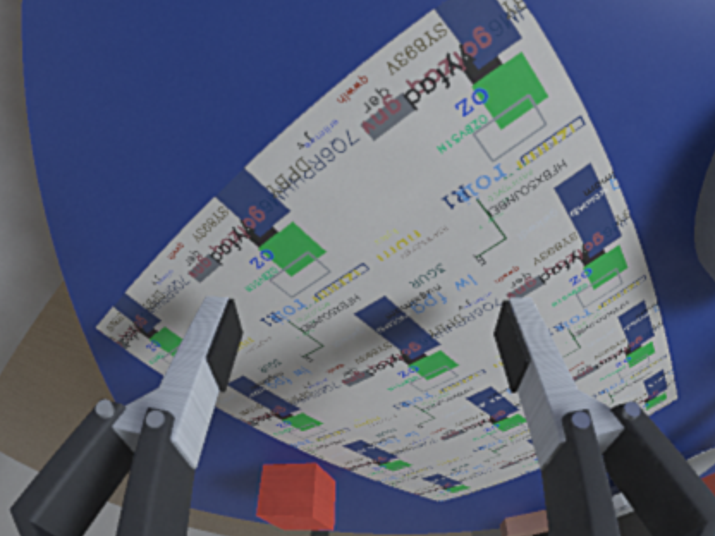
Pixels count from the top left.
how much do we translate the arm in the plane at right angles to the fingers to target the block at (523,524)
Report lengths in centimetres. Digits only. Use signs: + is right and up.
(17.0, -37.2)

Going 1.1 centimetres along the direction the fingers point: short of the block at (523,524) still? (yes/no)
yes

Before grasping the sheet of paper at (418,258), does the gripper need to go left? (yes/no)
no

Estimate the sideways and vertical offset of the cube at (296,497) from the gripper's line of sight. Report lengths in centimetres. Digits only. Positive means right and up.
(-4.6, -16.6)

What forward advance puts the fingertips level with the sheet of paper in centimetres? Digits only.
1.9

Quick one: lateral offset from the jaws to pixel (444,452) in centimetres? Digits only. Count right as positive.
4.6

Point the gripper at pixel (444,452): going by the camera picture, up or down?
down

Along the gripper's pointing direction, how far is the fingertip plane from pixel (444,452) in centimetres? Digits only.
2.5

